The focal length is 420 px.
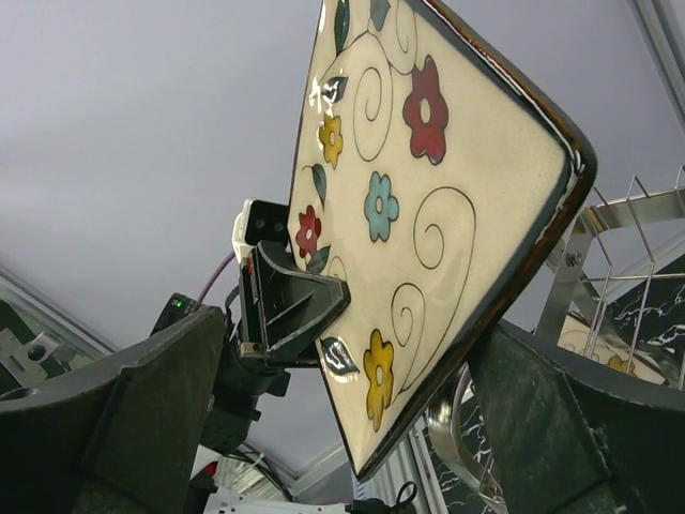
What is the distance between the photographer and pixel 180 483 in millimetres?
110

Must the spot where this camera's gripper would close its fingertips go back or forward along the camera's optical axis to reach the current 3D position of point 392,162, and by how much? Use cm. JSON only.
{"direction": "forward", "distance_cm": 3.1}

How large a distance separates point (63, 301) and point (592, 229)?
0.801 m

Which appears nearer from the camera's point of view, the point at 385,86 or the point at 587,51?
the point at 385,86

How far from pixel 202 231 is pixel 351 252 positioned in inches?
20.44

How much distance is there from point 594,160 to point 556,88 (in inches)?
26.01

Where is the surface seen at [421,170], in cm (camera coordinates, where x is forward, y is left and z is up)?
(15.5, -2.8, 3.4)

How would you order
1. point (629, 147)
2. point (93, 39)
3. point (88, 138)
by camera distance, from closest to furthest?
point (93, 39), point (88, 138), point (629, 147)

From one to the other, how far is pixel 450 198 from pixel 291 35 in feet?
1.806

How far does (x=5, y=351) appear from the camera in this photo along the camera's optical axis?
693mm

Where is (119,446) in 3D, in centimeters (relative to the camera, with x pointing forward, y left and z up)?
(8.1, 4.4, -3.6)

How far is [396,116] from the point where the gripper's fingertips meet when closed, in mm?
86

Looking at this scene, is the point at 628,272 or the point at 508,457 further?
the point at 628,272

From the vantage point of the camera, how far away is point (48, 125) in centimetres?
60.7

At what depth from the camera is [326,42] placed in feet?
0.776

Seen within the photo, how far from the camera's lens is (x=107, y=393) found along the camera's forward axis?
77mm

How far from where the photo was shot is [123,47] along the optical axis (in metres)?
0.575

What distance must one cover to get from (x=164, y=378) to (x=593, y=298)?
1.189 ft

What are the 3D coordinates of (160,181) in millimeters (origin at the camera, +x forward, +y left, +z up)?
(653, 292, 125)

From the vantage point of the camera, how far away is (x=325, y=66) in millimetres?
242

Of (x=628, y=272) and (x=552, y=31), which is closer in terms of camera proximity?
(x=552, y=31)

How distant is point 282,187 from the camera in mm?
673

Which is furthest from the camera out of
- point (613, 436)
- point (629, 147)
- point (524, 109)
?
point (629, 147)

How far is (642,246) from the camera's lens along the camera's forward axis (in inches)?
30.12

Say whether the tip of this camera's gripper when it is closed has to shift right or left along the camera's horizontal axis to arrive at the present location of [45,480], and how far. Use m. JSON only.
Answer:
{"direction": "left", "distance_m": 0.043}

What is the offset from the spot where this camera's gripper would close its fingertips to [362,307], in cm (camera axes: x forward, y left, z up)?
(7.3, -1.0, -0.5)

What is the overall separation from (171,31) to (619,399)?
67.2cm
